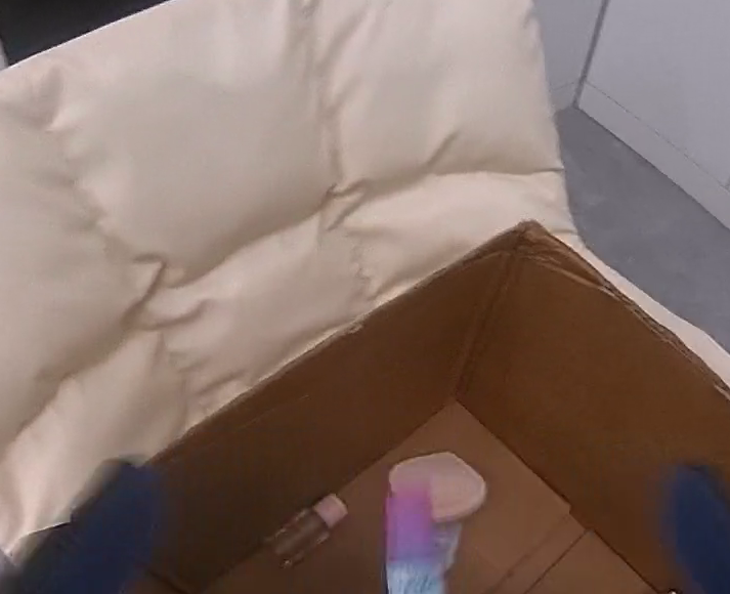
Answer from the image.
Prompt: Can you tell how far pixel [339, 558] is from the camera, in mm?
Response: Around 420 millimetres

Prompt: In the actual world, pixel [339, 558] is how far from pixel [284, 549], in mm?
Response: Around 39 millimetres

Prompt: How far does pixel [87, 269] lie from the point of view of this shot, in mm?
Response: Around 341 millimetres

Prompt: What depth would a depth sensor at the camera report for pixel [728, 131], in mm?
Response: Around 1091 millimetres

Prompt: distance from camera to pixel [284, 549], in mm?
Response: Around 418 millimetres

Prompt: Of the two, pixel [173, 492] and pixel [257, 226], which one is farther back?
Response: Pixel [257, 226]

